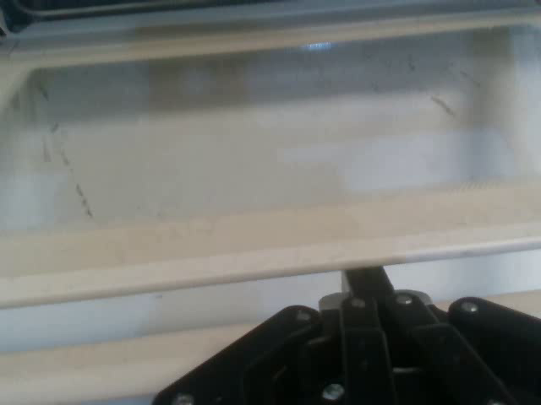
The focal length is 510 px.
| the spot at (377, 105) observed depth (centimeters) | 38.2 |
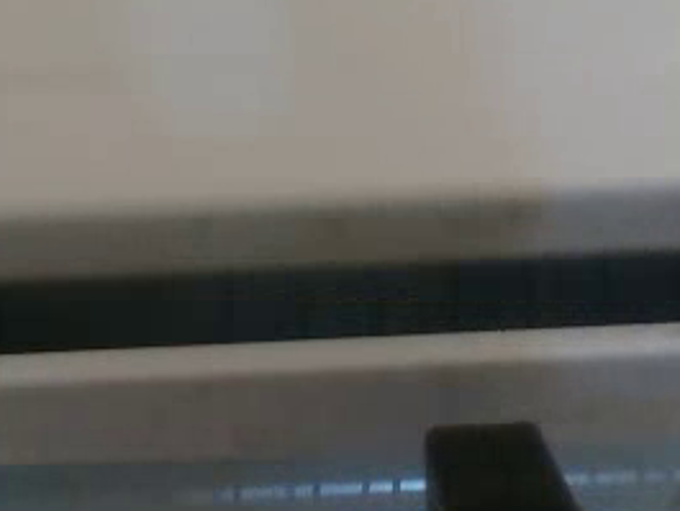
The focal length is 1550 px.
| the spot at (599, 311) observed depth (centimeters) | 20.7 |
